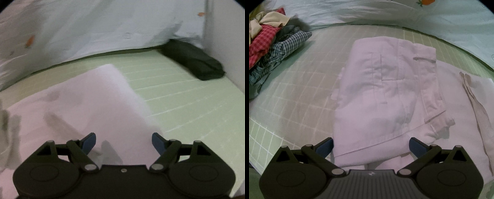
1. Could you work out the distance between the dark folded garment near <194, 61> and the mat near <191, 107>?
23.9 cm
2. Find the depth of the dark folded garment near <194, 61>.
36.5 cm
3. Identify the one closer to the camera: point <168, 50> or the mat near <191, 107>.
the mat near <191, 107>
